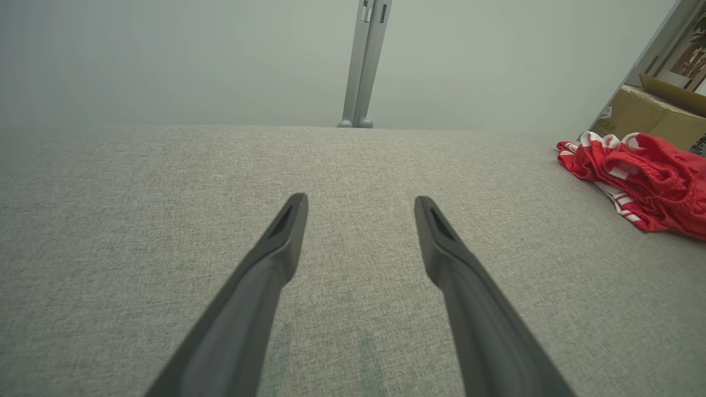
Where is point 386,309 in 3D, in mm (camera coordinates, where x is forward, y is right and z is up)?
(154, 19, -68)

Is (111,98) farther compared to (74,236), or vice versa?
(111,98)

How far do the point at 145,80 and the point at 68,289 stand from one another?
445 millimetres

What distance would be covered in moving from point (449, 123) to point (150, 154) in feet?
2.251

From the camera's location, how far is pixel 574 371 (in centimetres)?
14.5

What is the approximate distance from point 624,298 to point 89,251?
1.178ft

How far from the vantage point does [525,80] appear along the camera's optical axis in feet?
2.293

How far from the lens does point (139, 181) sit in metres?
0.197

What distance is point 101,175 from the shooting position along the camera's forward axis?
0.196 meters

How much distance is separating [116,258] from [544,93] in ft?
3.107

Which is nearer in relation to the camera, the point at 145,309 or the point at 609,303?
the point at 145,309

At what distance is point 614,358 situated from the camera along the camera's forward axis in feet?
0.507

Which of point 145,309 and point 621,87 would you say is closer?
point 145,309

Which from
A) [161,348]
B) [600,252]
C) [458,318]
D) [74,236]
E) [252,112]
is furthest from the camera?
[252,112]

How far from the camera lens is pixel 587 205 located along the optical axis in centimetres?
28.1

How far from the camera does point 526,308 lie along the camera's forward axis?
0.170 meters

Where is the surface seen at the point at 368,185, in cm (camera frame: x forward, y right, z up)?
(23.9, 1.4, 0.5)

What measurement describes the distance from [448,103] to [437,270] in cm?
69.3

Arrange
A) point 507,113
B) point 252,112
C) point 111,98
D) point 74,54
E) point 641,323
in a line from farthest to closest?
point 507,113
point 252,112
point 111,98
point 74,54
point 641,323

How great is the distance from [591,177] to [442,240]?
0.356 metres

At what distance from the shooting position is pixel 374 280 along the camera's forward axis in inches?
6.56

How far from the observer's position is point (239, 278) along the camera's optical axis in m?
0.071

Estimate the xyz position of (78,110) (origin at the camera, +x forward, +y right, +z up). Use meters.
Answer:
(0.423, -0.455, 0.134)
